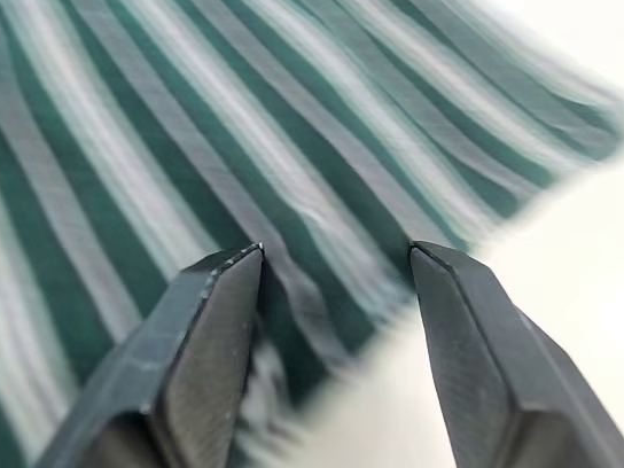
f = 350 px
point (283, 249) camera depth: 4in
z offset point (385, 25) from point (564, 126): 1in
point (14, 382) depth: 3in
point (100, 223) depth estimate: 4in
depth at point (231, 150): 4in
